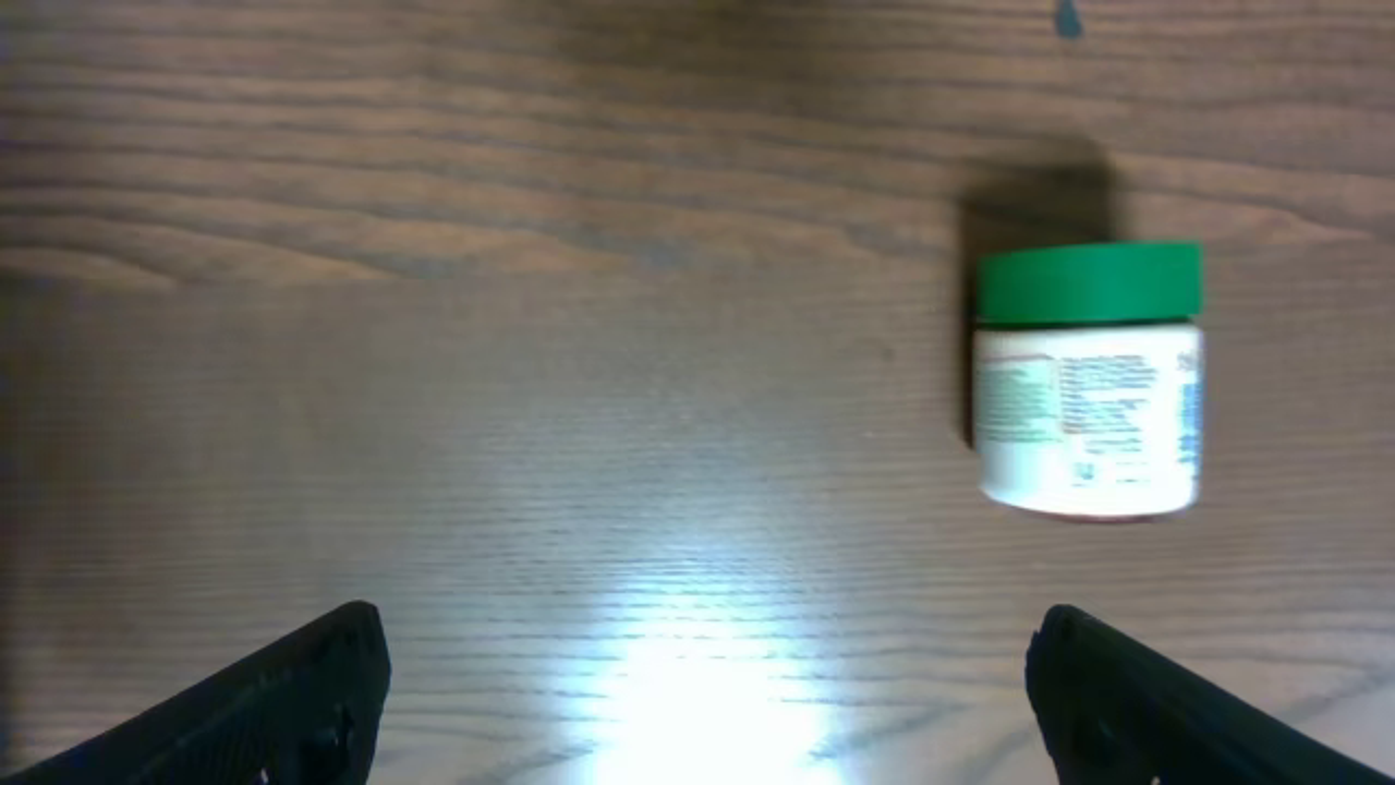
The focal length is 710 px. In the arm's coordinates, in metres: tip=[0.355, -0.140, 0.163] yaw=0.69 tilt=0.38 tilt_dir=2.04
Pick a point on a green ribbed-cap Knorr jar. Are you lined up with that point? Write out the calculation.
Green ribbed-cap Knorr jar: at (1086, 336)
Spot straight below the gripper: (660, 445)
Gap right in the picture ≈ 0.120 m
Gap up in the picture ≈ 0.042 m
Picture right, in the arm's axes = (cos(yaw), sin(yaw)) = (cos(0.69), sin(0.69)) = (0.771, 0.637)
Picture up, in the arm's axes = (-sin(yaw), cos(yaw)) = (-0.637, 0.771)
Move = gap right · picture right + gap up · picture up = 0.120 · (0.771, 0.637) + 0.042 · (-0.637, 0.771) = (0.066, 0.109) m
Goal = tip + move = (0.355, -0.140) + (0.066, 0.109) = (0.421, -0.031) m
Distance to move = √(0.066² + 0.109²) = 0.127 m
Lined up (within 0.02 m)? 0.127 ≥ 0.02, so no
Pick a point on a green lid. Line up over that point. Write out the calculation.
Green lid: at (1112, 282)
Spot straight below the gripper: (660, 445)
Gap right in the picture ≈ 0.127 m
Gap up in the picture ≈ 0.058 m
Picture right, in the arm's axes = (cos(yaw), sin(yaw)) = (cos(0.69), sin(0.69)) = (0.771, 0.637)
Picture up, in the arm's axes = (-sin(yaw), cos(yaw)) = (-0.637, 0.771)
Move = gap right · picture right + gap up · picture up = 0.127 · (0.771, 0.637) + 0.058 · (-0.637, 0.771) = (0.061, 0.126) m
Goal = tip + move = (0.355, -0.140) + (0.061, 0.126) = (0.416, -0.014) m
Distance to move = √(0.061² + 0.126²) = 0.140 m
Already lined up (within 0.02 m)? 0.140 ≥ 0.02, so no
